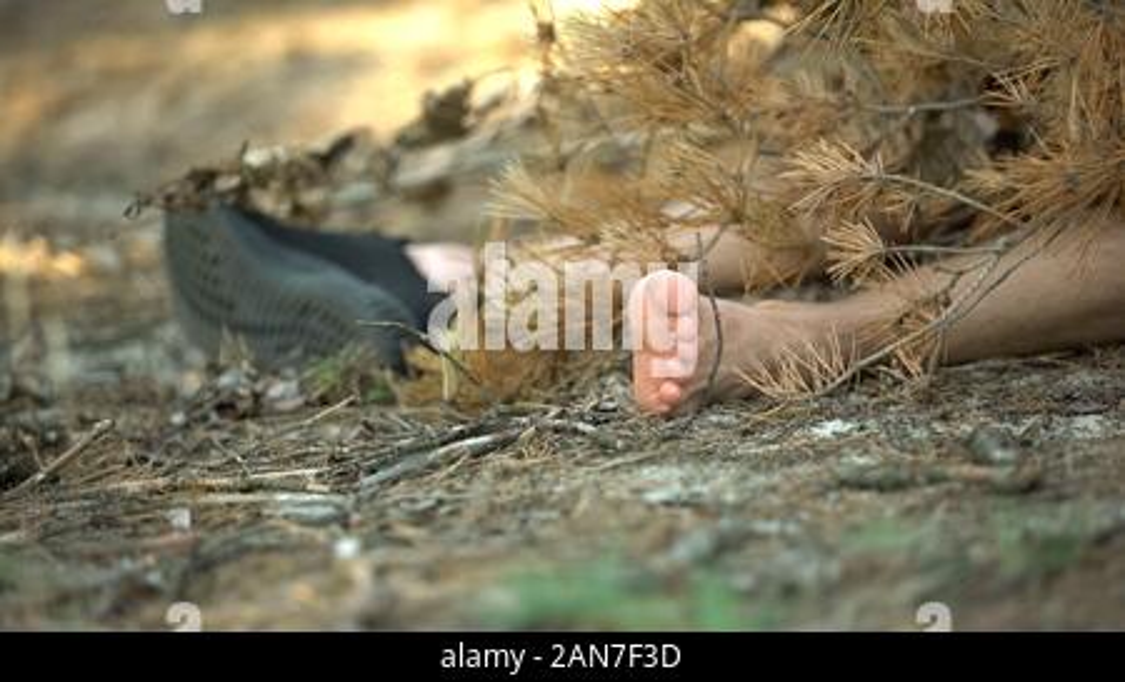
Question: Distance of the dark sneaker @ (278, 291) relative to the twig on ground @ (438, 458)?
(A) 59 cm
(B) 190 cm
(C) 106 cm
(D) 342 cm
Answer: A

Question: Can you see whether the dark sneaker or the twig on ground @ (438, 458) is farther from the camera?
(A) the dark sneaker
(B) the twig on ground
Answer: A

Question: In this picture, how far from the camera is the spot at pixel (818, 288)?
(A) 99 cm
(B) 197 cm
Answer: B

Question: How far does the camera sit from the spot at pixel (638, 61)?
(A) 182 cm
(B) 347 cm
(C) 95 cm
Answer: A

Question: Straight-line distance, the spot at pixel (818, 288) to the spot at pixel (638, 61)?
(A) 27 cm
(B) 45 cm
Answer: A

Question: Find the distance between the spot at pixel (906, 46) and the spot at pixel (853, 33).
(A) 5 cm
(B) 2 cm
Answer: A

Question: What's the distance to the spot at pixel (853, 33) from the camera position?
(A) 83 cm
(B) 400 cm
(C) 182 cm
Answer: C

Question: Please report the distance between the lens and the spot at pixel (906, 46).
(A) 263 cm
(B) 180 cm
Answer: B

